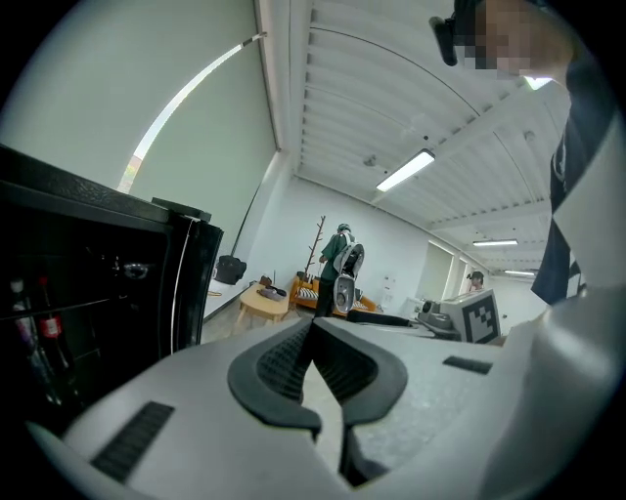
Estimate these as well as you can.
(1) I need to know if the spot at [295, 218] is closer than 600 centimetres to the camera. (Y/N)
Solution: Y
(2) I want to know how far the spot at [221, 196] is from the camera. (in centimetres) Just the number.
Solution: 130.6
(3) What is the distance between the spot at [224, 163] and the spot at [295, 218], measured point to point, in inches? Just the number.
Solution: 86.0
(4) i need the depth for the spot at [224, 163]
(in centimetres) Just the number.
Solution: 112.8
